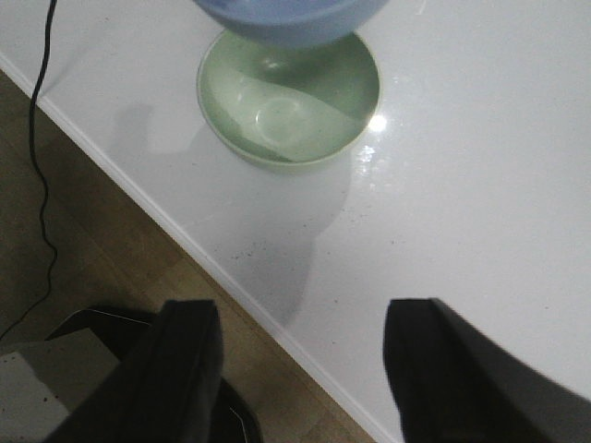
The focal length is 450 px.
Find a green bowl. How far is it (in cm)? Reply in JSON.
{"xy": [283, 106], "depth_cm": 37.4}
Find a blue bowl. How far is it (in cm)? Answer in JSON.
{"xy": [288, 23], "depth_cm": 22.4}
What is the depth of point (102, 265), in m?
1.138
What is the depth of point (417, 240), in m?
0.354
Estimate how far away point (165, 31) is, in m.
0.416
